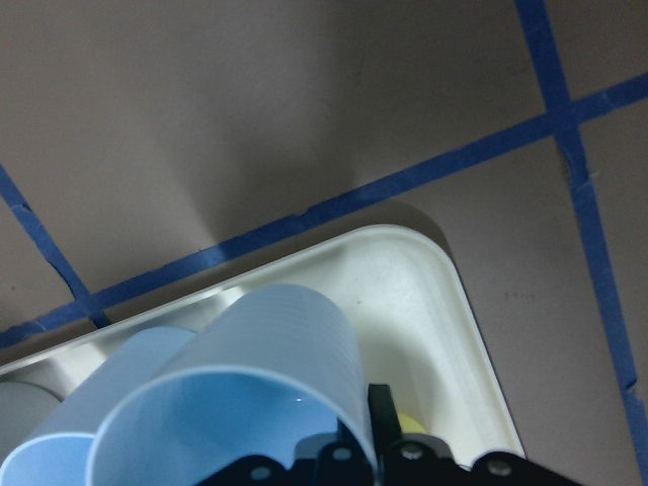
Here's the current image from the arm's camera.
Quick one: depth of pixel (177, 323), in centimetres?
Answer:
23.6
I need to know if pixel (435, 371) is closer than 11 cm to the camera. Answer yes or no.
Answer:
no
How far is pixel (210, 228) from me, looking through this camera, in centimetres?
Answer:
22.1
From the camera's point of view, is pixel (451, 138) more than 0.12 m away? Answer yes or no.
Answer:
yes
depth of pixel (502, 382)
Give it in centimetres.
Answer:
24.9
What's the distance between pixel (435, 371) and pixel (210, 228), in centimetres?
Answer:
13.5
